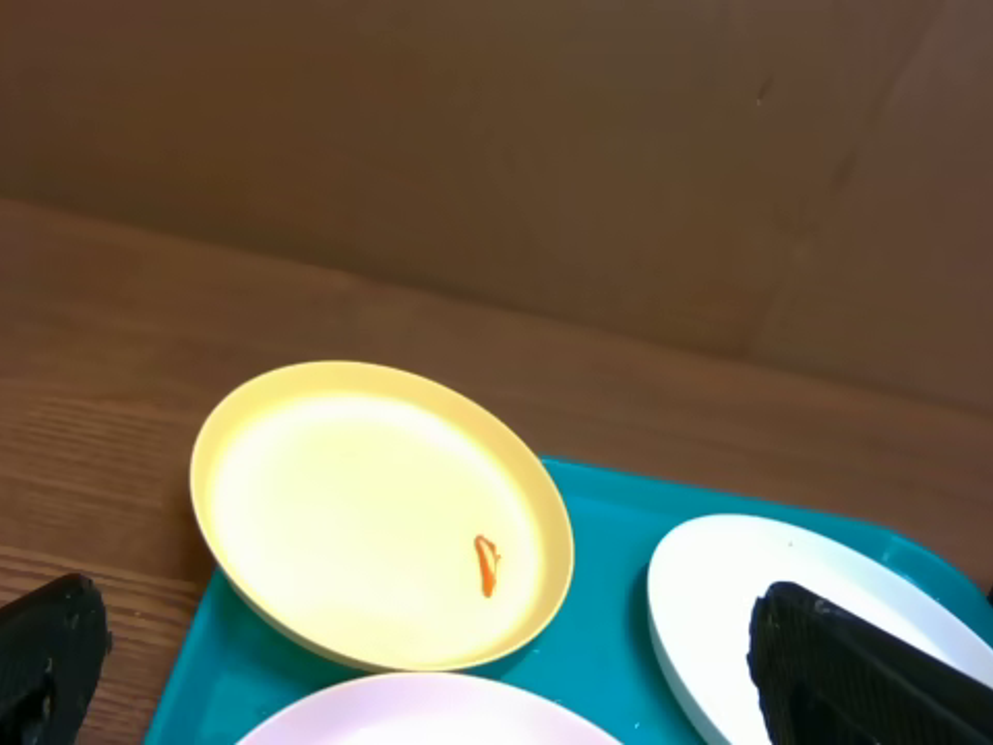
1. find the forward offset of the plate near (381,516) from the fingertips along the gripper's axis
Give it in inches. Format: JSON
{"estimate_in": 7.8}
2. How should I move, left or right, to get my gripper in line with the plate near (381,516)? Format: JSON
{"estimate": "left"}
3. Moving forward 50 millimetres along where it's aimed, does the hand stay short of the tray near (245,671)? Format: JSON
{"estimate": true}
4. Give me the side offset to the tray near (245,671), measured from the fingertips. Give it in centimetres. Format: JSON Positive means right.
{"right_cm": -7.0}
